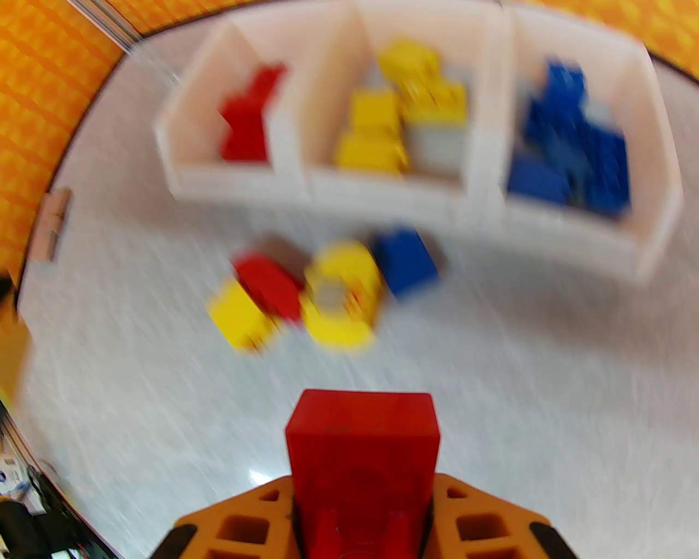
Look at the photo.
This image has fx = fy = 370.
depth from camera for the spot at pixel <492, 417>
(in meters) ~0.211 meters
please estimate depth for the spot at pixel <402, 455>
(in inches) ~2.5 inches
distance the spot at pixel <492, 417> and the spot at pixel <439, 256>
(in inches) ~4.4 inches
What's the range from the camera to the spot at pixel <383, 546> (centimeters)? ~6.6 centimeters
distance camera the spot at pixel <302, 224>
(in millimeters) ~268 millimeters
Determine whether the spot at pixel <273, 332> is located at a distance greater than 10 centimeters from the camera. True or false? true
